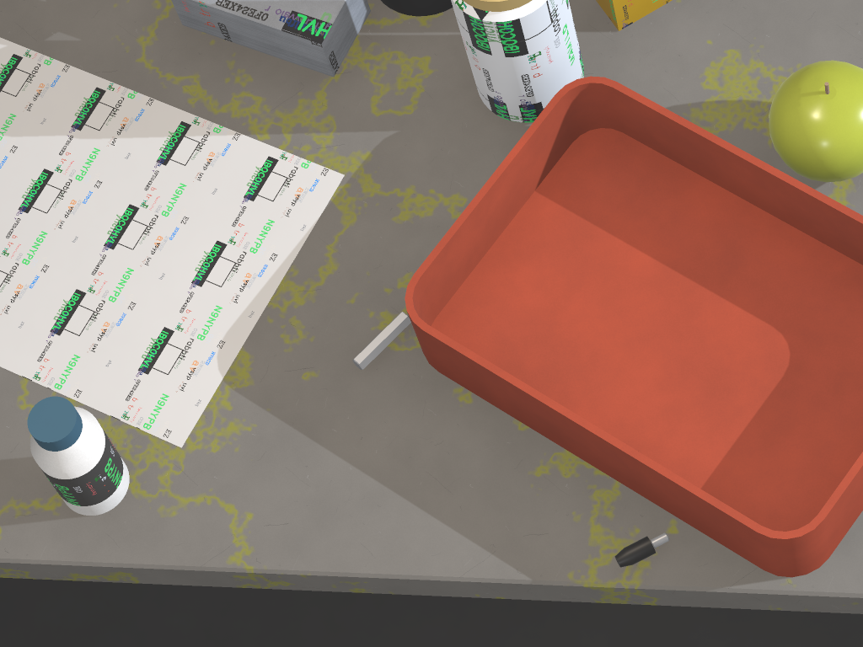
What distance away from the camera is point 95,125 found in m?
1.918

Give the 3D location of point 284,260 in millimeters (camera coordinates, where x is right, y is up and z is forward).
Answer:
(-93, 40, 1847)

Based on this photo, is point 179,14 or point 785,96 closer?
point 785,96

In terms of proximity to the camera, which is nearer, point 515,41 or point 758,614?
point 515,41

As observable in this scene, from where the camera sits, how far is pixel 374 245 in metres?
1.841

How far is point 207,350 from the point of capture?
5.996 feet

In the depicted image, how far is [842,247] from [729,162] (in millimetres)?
86

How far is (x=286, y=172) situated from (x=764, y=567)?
416mm

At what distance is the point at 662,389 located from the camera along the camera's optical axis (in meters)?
1.759

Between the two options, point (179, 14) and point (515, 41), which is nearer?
point (515, 41)

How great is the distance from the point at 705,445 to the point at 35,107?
1.693 feet

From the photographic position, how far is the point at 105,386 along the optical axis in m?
1.828

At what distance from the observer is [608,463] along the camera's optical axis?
172.4cm

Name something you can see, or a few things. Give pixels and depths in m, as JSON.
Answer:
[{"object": "bin", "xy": [664, 320], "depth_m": 1.780}, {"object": "bottle", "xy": [77, 457], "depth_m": 1.727}]

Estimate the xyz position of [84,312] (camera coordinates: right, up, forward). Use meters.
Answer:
(-0.221, 0.007, 1.855)

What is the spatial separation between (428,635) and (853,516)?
100.5 centimetres

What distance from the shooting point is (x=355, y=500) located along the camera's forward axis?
1.764m

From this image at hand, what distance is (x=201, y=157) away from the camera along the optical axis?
1892mm
